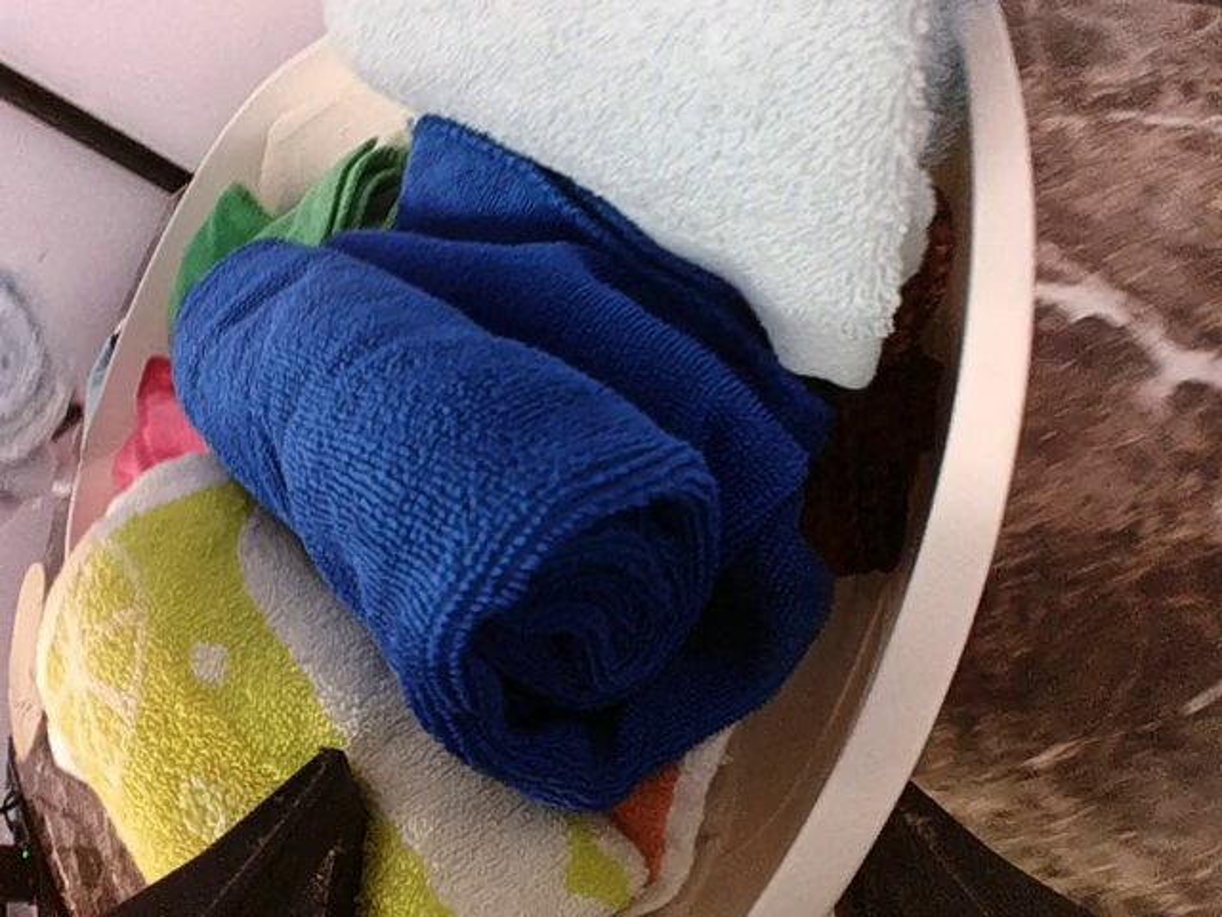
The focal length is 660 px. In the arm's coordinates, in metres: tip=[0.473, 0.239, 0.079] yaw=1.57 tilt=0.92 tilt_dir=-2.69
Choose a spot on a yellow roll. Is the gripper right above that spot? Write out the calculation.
Yellow roll: pixel (172, 707)
Spot straight below the gripper: (595, 792)
Offset right in the picture ≈ -0.057 m
Offset up in the picture ≈ 0.009 m
Picture right, in the arm's axes = (cos(yaw), sin(yaw)) = (cos(1.57), sin(1.57)) = (0.001, 1.000)
Picture up, in the arm's axes = (-sin(yaw), cos(yaw)) = (-1.000, 0.001)
Move = offset right · picture right + offset up · picture up = -0.057 · (0.001, 1.000) + 0.009 · (-1.000, 0.001) = (-0.009, -0.057) m
New position = tip + move = (0.473, 0.239) + (-0.009, -0.057) = (0.464, 0.182) m
Length of the move = √((-0.009)² + (-0.057)²) = 0.058 m
Lined up (within 0.02 m)? 0.058 ≥ 0.02, so no
